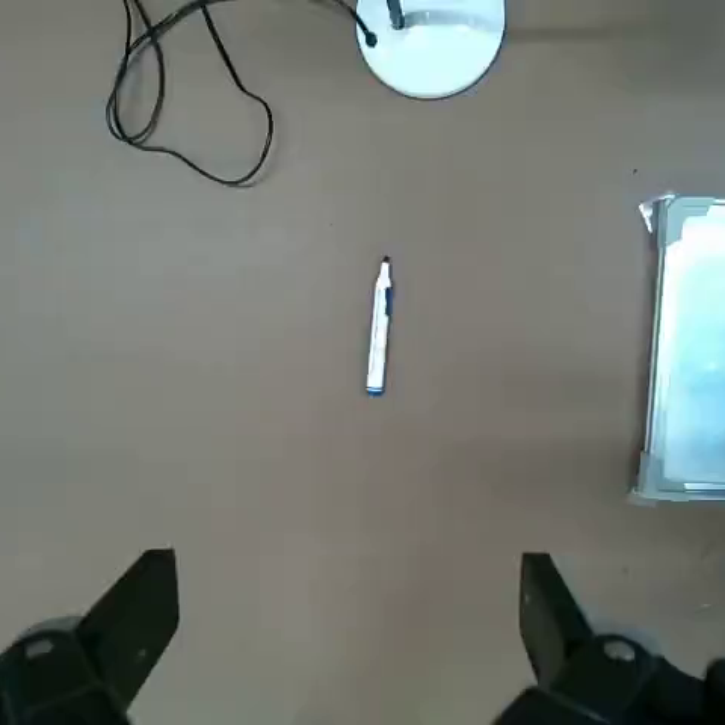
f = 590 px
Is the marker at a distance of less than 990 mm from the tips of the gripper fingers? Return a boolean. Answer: true
